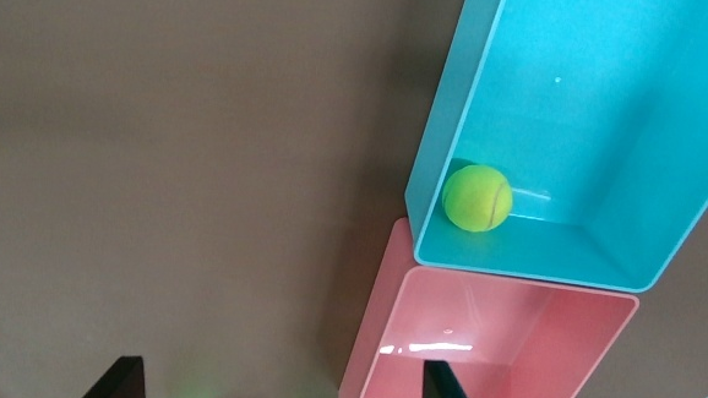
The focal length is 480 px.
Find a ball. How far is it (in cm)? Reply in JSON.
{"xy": [477, 200], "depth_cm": 44.4}
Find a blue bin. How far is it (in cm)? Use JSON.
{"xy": [584, 87], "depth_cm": 44.5}
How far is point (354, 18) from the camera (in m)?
0.41
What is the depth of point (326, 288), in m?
0.56
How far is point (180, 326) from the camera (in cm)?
57.7
